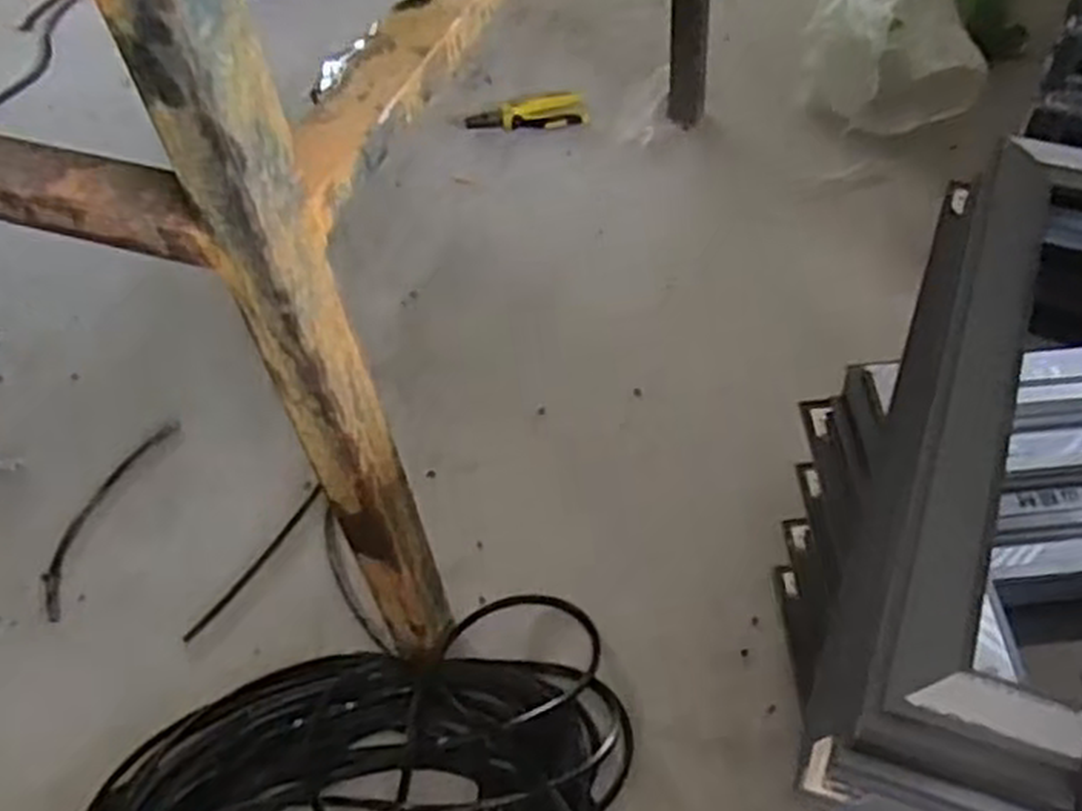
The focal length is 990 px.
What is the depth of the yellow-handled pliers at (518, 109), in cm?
154.5
